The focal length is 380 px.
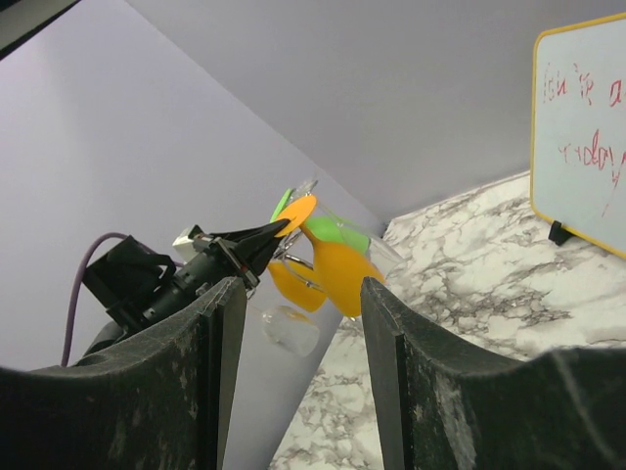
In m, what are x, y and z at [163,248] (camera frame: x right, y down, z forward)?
(-0.333, 0.023, 0.837)

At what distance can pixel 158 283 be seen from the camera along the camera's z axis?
45.5 centimetres

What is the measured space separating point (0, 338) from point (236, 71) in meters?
0.731

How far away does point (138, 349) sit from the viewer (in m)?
0.081

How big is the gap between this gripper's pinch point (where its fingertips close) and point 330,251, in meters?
0.372

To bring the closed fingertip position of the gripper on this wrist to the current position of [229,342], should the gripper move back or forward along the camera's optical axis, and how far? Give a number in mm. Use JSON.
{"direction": "back", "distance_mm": 27}

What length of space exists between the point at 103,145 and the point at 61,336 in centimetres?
39.7

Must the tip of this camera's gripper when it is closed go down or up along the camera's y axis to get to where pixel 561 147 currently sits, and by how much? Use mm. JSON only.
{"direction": "up", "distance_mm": 150}

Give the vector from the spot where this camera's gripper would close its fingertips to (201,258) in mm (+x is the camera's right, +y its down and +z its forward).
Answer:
(-135, 7, 325)

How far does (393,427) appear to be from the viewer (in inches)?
3.39

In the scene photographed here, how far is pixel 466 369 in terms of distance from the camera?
2.48 inches

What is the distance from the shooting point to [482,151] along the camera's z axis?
0.787 metres

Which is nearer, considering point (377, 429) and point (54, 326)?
point (377, 429)

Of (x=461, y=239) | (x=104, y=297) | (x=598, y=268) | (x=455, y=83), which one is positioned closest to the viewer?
(x=104, y=297)

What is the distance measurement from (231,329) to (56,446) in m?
0.076

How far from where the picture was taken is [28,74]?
768 mm

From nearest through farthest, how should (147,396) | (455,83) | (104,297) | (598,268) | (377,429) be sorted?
(147,396) → (104,297) → (598,268) → (377,429) → (455,83)

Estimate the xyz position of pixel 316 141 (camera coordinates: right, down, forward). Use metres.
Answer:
(0.001, -0.251, 1.000)

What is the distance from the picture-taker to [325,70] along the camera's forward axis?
2.619 ft

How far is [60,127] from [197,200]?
0.307 meters

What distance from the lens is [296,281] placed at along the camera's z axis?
0.676m

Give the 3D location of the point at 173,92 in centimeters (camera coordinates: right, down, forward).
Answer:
(-34.2, -34.9, 91.4)

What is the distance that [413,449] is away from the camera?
0.244ft

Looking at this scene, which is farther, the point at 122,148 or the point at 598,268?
the point at 122,148

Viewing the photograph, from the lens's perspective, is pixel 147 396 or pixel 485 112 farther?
pixel 485 112

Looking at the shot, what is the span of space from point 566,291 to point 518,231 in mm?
171

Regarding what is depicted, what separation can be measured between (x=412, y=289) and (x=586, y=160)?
41.0 cm
